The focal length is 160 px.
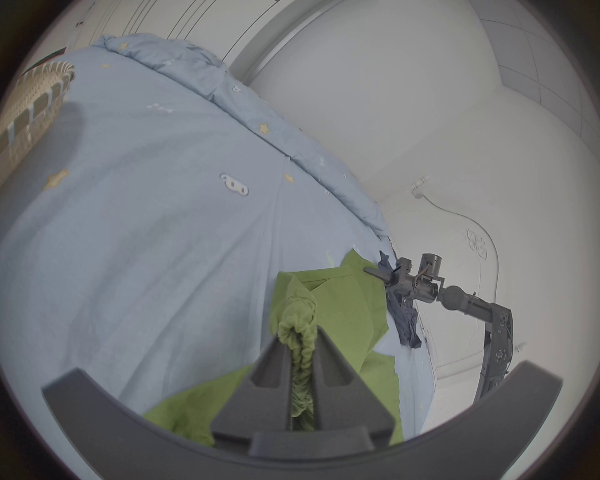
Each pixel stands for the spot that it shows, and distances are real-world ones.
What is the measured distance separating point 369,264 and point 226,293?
0.416 m

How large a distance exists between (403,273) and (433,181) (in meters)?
1.256

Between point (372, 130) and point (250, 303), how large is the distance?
5.860 feet

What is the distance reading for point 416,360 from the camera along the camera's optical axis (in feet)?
1.553

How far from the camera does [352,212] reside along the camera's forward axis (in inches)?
29.22

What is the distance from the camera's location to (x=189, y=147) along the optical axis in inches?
8.00

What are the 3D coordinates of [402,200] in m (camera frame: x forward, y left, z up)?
(1.246, -0.890, 0.341)

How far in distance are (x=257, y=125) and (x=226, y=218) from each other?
37.2cm

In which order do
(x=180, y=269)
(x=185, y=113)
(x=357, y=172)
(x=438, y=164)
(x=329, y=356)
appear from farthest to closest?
1. (x=357, y=172)
2. (x=438, y=164)
3. (x=185, y=113)
4. (x=180, y=269)
5. (x=329, y=356)

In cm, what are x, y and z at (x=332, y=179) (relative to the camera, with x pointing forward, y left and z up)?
(60.8, -12.7, 23.6)

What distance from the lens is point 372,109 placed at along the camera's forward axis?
114.4 centimetres

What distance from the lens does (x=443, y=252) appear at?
860mm

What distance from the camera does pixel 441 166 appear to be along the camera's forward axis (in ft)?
3.486

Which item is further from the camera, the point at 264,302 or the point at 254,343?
the point at 264,302

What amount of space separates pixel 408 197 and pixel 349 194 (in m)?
0.904

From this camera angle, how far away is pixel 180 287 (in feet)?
0.393

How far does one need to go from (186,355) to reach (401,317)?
590 mm

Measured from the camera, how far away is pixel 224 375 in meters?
0.106

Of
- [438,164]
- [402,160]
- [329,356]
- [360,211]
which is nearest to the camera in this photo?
[329,356]

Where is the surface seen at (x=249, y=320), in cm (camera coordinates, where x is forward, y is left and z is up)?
(15.2, 5.2, -8.3)

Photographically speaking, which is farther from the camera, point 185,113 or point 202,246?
point 185,113

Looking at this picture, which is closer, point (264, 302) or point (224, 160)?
point (264, 302)

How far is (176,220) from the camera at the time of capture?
0.481ft
